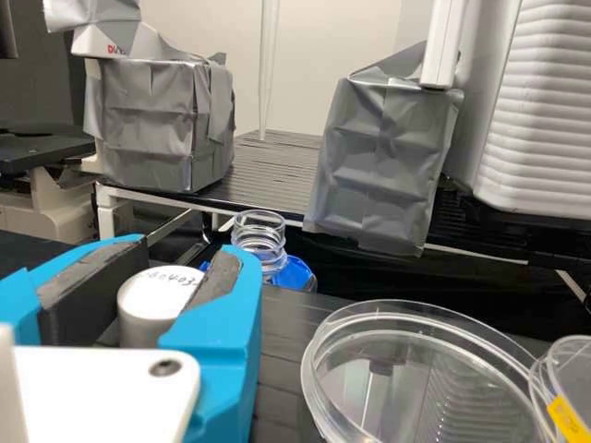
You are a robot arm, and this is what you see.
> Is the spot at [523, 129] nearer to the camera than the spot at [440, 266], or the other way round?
Pretty sure it's the spot at [523, 129].
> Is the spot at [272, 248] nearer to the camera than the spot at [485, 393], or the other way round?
Pretty sure it's the spot at [485, 393].
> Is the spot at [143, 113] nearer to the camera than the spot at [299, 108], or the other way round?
Pretty sure it's the spot at [143, 113].
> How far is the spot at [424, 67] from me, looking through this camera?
The camera is 26.3 centimeters from the spot at [424, 67].
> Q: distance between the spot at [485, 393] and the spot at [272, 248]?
They're about 14.6 centimeters apart.
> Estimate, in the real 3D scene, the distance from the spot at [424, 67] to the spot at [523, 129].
Somewhere around 7.2 centimeters.
